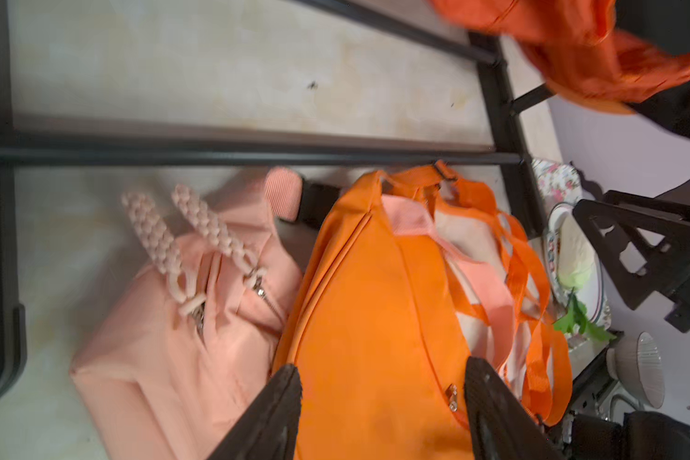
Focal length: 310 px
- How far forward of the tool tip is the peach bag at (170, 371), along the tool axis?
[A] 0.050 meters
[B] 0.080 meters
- [A] 0.050 meters
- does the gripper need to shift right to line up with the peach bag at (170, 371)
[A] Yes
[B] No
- [B] No
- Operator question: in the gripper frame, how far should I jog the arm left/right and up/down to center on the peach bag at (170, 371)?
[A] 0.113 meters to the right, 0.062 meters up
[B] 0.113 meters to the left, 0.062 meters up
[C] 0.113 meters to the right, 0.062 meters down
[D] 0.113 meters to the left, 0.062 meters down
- [D] 0.113 meters to the left, 0.062 meters down
